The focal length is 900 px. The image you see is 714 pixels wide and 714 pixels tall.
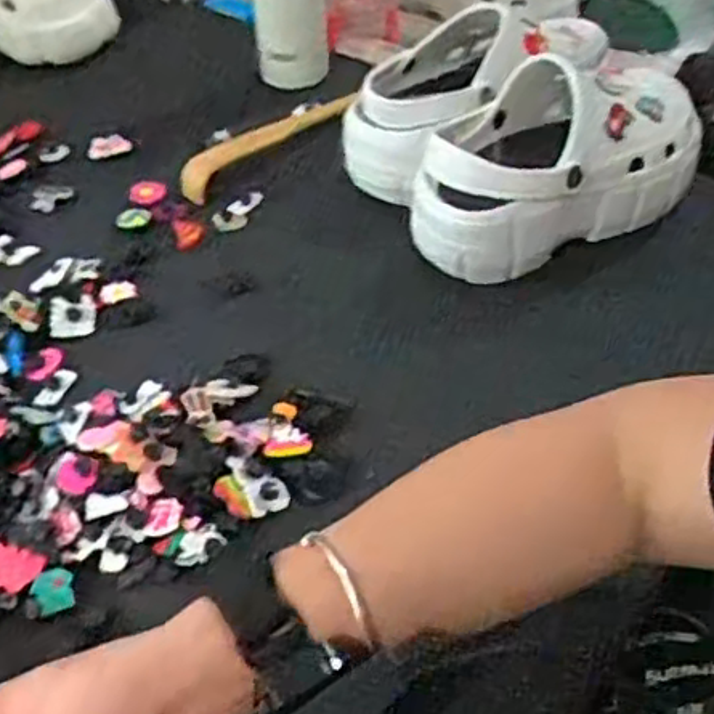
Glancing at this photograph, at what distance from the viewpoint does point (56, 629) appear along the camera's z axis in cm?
47.2

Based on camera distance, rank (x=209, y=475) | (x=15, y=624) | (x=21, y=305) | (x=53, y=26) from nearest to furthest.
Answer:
(x=15, y=624)
(x=209, y=475)
(x=21, y=305)
(x=53, y=26)

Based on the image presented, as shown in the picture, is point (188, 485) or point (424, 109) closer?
point (188, 485)

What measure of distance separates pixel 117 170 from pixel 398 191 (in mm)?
253

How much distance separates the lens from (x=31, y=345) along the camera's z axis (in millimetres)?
614

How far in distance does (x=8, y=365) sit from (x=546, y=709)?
44.1 cm

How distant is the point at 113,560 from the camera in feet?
1.597

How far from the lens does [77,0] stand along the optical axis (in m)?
0.940

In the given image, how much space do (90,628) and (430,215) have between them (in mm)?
344

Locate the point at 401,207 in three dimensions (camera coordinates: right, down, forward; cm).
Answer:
(3.5, -11.4, 69.5)

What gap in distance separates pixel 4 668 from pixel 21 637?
17 mm

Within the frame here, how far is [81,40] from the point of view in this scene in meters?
0.939

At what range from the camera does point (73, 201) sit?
2.448 feet

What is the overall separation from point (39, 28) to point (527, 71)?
542 millimetres

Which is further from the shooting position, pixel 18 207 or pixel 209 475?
pixel 18 207

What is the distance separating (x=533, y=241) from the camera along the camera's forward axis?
0.634 meters

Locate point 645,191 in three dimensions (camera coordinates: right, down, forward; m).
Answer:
(0.215, -0.123, 0.672)

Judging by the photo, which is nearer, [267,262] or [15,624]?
[15,624]

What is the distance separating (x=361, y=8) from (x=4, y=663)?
33.43 inches

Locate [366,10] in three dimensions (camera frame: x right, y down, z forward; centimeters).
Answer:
(1.1, -40.7, 107.0)

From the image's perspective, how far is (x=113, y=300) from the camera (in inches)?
25.86

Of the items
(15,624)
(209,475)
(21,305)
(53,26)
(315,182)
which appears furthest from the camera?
(53,26)

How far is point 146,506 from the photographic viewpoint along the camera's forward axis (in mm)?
504
